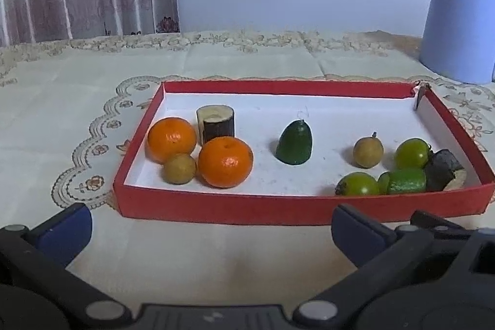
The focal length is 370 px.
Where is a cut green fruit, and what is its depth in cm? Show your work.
Location: (294, 148)
Edges: (288, 164), (304, 121)
Size in pixels = sqrt((304 - 288)**2 + (164 - 121)**2) = 46 px
True size ~ 4.1 cm
Depth = focal length * true size / size in pixels = 370 * 4.1 / 46 = 33.0 cm
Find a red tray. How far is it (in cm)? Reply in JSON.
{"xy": [340, 113], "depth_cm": 40.5}
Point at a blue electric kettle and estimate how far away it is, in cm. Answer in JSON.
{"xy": [465, 45], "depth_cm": 48.1}
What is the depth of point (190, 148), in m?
0.325
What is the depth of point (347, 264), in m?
0.226
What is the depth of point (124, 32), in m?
1.292
